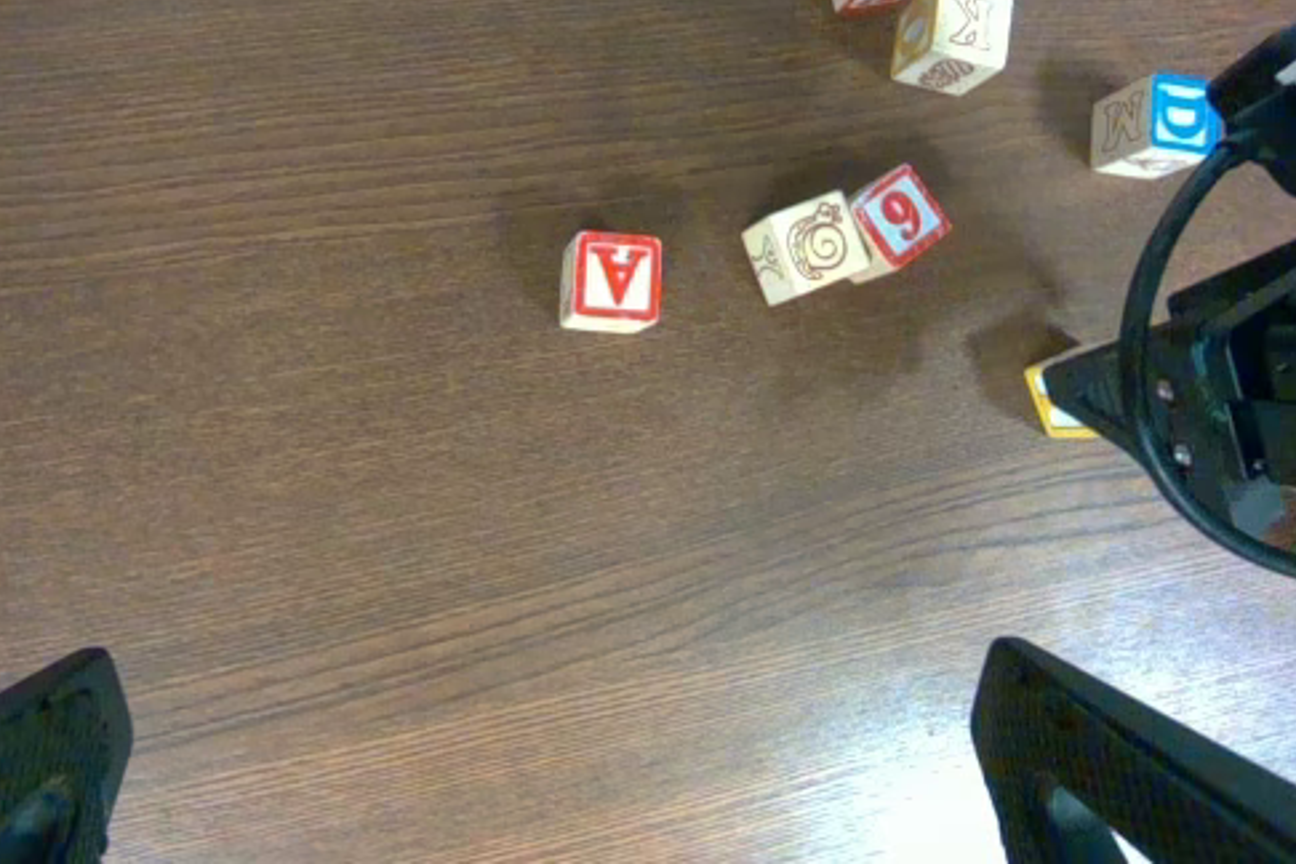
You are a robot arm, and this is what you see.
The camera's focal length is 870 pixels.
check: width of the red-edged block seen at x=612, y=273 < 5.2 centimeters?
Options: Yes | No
Yes
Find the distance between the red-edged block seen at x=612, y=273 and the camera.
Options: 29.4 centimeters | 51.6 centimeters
29.4 centimeters
